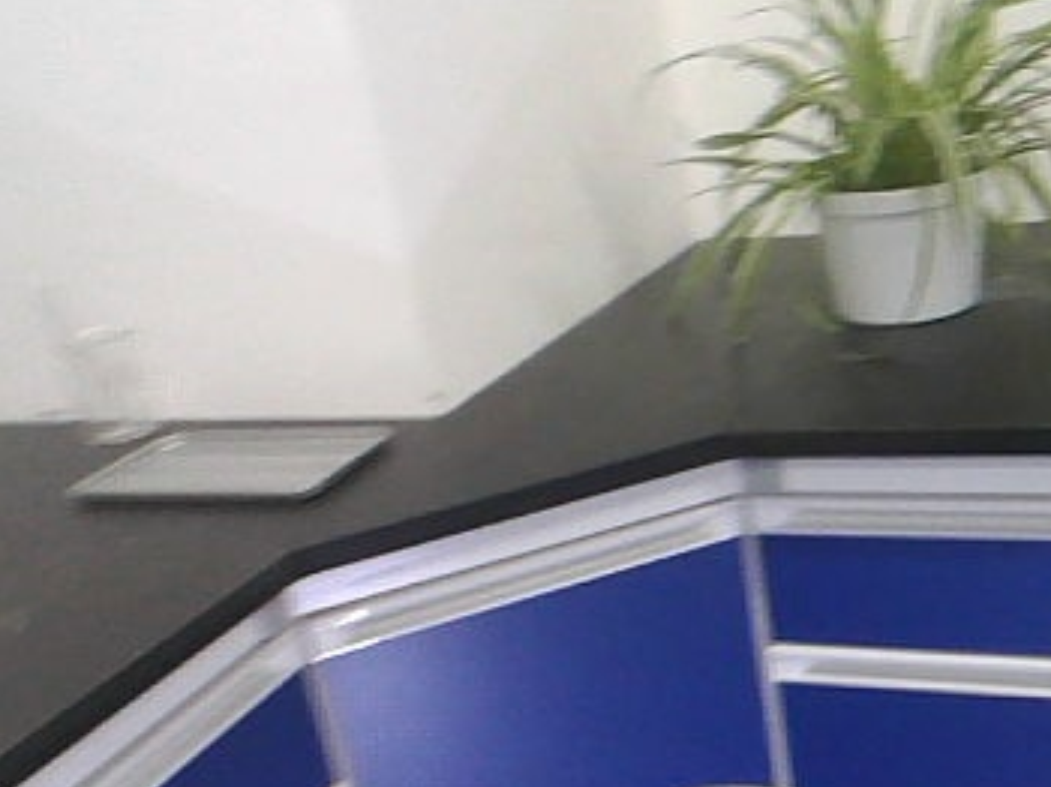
| breadth of the white pot seen at (899, 247) | 0.14 m |
